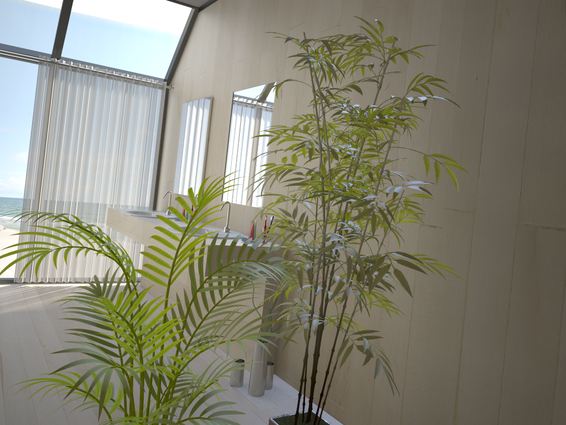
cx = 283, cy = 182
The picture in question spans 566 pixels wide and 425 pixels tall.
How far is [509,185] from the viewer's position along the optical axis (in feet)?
5.90

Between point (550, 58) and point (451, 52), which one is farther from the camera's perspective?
point (451, 52)

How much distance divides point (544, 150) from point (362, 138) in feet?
2.08

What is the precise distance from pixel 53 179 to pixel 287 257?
2.75m

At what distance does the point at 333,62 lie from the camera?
1.53 meters

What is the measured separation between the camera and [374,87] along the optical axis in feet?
8.11

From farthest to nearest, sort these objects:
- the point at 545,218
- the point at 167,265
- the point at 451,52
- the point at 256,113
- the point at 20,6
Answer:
the point at 20,6, the point at 256,113, the point at 451,52, the point at 545,218, the point at 167,265

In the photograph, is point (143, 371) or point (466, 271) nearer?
point (143, 371)

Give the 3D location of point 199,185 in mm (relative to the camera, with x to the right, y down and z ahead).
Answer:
(-712, 17, 4186)

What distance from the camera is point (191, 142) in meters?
4.44

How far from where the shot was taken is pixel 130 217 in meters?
4.04

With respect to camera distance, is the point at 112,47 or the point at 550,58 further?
the point at 112,47

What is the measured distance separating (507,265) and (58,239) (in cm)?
152

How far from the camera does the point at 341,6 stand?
2770 mm

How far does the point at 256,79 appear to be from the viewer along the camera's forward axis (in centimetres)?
355

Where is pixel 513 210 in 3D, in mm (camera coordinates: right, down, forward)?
(838, 98, 1777)

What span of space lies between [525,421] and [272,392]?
1.41 m

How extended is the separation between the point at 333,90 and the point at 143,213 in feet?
8.20

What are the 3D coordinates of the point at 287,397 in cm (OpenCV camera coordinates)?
(2, 117, 266)

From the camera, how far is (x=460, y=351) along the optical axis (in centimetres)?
190

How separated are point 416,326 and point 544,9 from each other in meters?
1.33

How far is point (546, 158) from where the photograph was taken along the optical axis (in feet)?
5.56

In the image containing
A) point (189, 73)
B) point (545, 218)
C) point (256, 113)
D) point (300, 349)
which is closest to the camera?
point (545, 218)
